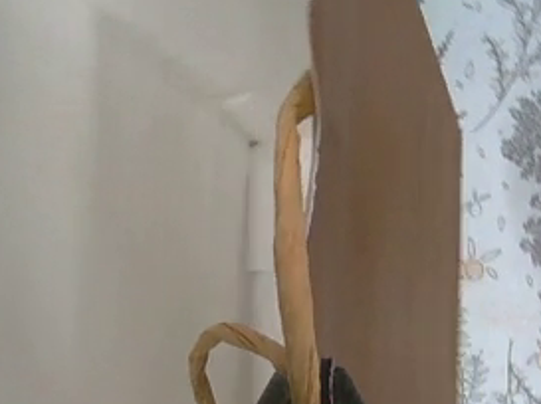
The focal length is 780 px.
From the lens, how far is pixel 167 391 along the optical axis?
350 millimetres

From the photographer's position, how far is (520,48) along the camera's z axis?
40.7 cm

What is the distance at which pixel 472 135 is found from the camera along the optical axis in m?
0.404

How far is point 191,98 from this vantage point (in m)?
0.366

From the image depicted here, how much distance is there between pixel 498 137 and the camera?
40.2 cm

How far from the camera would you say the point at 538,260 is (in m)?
0.390

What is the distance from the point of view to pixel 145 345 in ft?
1.134
